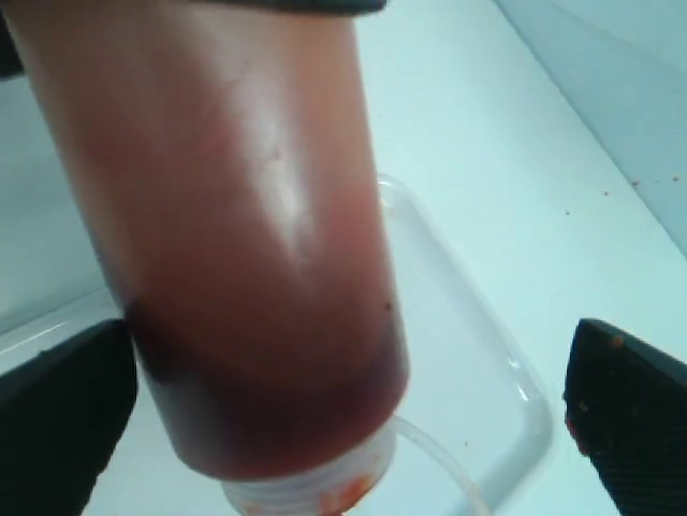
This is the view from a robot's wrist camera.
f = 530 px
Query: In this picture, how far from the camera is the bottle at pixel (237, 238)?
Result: 0.092 metres.
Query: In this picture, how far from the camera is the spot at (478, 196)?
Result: 0.366 metres.
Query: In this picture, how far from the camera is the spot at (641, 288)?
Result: 0.396 metres.
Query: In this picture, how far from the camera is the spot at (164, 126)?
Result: 0.086 metres.
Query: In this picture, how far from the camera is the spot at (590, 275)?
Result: 0.380 metres.
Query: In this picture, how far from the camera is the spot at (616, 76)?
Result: 0.404 metres.
